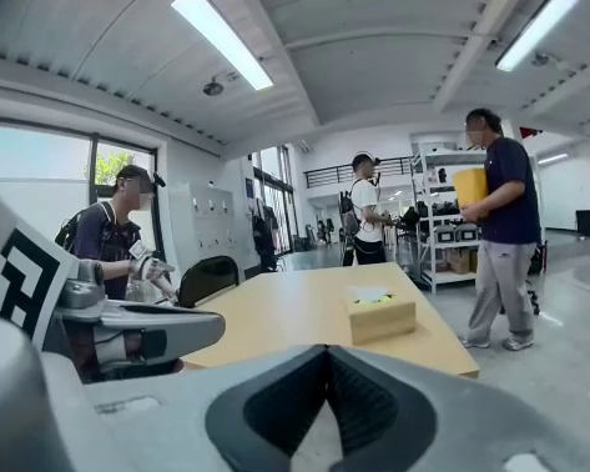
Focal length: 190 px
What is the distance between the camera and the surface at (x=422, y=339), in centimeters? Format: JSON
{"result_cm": 32.7}
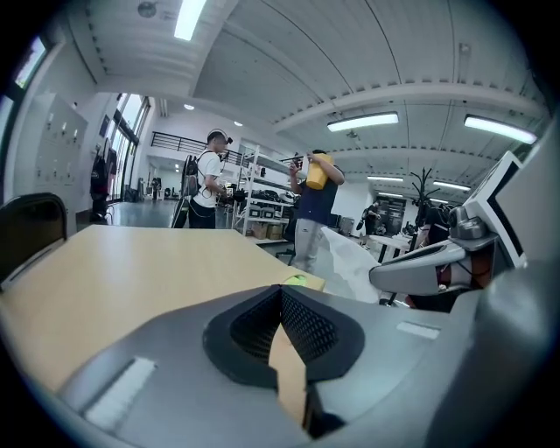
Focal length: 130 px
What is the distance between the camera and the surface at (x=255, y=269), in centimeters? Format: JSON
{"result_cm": 47.7}
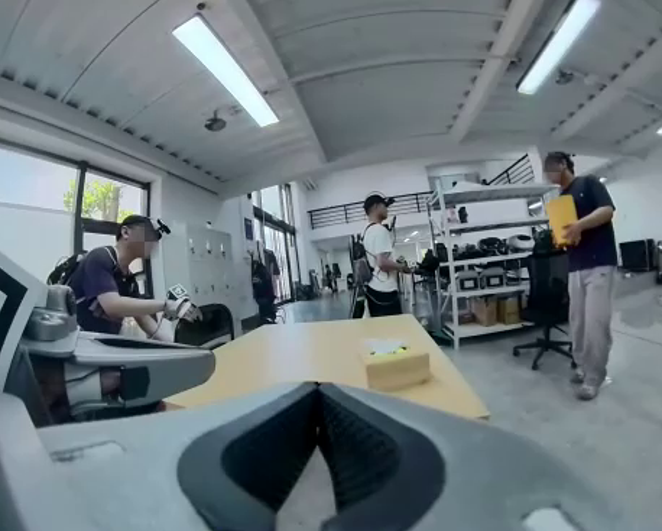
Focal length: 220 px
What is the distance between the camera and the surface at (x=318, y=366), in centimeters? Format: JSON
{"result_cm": 70.9}
